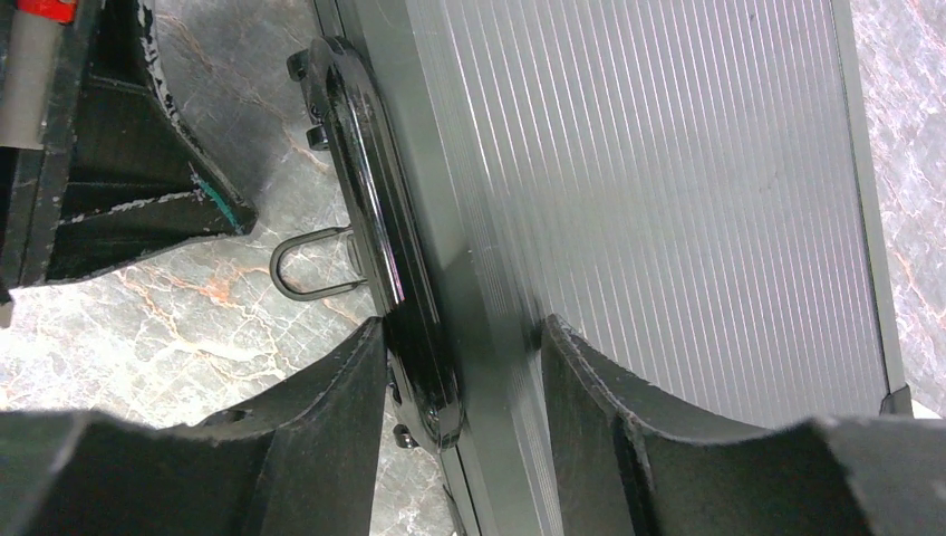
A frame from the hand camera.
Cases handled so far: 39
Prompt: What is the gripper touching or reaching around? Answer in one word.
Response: Case

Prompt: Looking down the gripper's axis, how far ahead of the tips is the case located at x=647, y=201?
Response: 4.1 cm

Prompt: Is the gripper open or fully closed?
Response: The gripper is open, with a gap between its two fingers.

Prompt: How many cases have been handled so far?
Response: So far, 39 cases have been handled.

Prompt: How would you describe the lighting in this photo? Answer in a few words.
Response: Bright, with some reflections

